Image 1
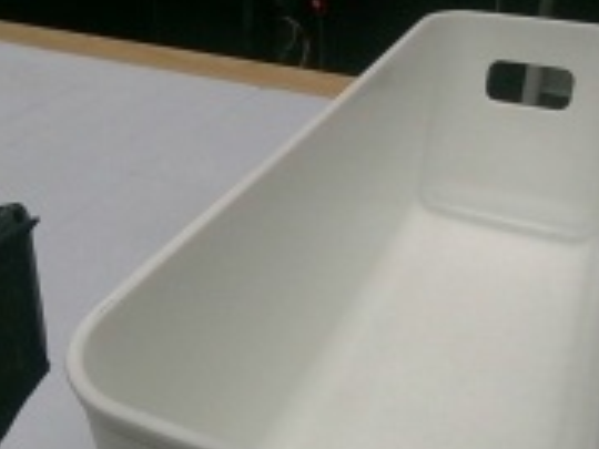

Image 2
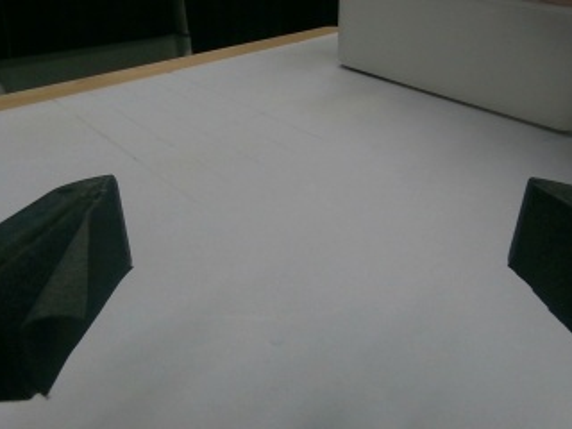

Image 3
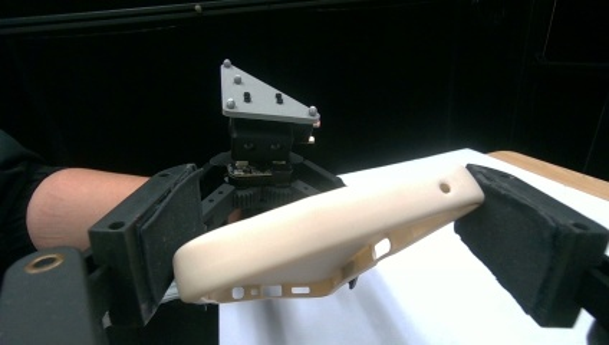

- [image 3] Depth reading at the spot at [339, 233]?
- Estimated at 7.9 cm.
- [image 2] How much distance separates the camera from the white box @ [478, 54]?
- It's about 33.7 cm away.
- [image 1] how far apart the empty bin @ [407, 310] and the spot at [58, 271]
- The distance is about 15.4 cm.
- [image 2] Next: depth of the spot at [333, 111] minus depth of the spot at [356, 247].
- by 14.4 cm
